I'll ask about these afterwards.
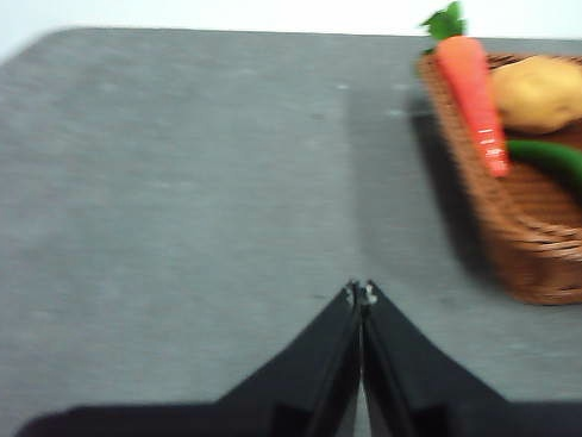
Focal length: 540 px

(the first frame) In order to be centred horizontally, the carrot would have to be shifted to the left.
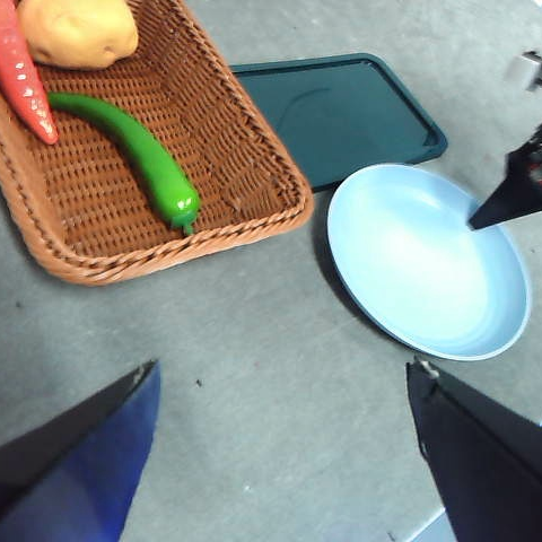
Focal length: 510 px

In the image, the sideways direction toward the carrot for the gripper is left.
